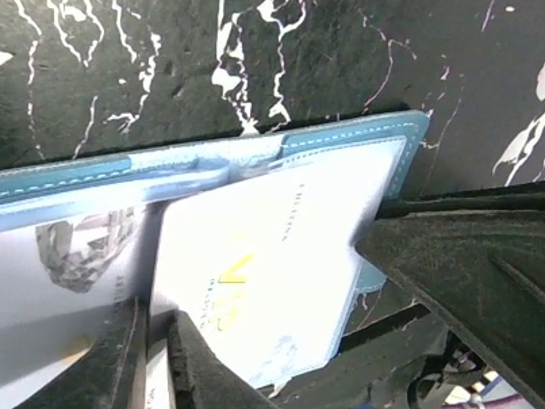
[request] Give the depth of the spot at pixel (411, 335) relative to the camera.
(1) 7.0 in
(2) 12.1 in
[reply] (2) 12.1 in
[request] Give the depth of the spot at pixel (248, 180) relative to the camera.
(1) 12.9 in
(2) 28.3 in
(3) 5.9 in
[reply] (3) 5.9 in
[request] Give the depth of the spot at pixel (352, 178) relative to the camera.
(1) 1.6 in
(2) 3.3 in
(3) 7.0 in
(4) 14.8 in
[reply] (3) 7.0 in
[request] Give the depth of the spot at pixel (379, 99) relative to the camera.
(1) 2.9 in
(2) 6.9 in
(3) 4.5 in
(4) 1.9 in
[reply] (2) 6.9 in
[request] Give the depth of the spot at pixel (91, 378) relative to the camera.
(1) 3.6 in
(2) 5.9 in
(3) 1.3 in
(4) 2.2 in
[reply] (1) 3.6 in
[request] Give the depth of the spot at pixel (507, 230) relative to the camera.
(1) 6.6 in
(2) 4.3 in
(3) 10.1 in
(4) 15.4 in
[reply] (1) 6.6 in
